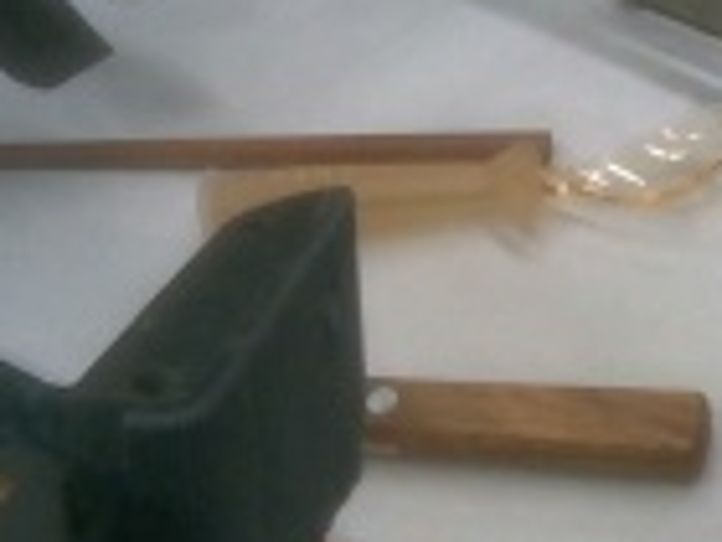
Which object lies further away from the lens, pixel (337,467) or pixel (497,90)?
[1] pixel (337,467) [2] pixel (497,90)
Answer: 2
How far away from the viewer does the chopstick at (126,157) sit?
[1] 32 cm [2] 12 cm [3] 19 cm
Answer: 1
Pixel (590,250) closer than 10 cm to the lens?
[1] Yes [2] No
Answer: 2
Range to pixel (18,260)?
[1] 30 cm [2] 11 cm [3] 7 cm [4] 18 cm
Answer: 1
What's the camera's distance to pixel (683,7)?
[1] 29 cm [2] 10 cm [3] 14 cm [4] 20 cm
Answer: 1
